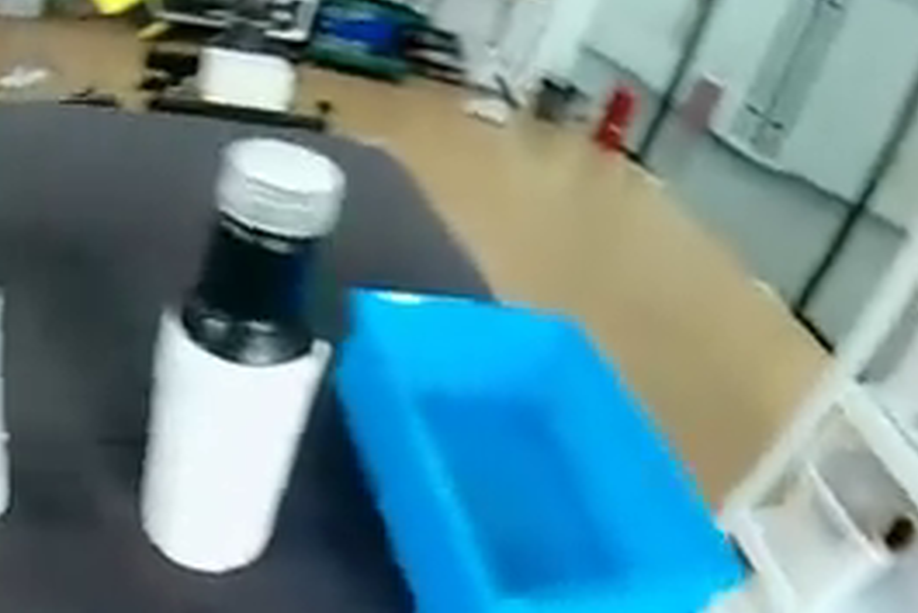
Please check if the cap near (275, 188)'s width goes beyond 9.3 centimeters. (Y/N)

N.

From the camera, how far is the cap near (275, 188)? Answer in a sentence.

I'd estimate 23.3 centimeters.

